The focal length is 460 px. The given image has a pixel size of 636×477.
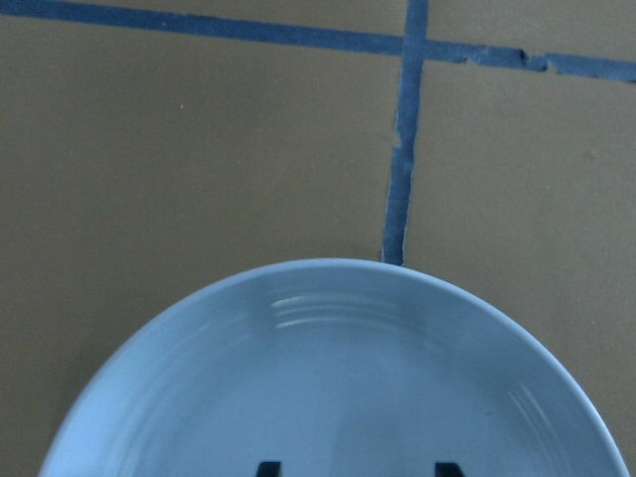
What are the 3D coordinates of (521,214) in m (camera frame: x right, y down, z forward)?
(0.086, -0.010, 0.196)

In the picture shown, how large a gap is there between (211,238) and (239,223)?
0.55 inches

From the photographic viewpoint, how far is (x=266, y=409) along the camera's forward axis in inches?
7.16

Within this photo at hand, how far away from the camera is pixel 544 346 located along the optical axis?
188mm

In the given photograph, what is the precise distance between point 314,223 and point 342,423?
3.21 inches

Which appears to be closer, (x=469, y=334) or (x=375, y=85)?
(x=469, y=334)

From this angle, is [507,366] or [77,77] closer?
[507,366]

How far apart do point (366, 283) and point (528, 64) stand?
0.125 metres

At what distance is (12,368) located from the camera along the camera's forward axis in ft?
0.617

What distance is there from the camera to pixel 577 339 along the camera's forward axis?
7.41 inches

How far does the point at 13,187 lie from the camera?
199mm

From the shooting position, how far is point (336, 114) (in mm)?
204

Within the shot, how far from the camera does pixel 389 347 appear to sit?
0.604ft

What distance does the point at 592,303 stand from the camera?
19.1 cm

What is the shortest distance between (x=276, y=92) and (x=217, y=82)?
0.089 ft

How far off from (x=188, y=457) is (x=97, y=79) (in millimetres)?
167

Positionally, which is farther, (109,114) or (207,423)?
(109,114)

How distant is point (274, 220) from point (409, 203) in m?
0.058

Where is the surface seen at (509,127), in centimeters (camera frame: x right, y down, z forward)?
(8.3, -4.8, 20.2)

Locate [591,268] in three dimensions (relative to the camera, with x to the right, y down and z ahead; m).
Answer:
(0.114, 0.013, 0.193)

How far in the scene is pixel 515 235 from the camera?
19.5cm
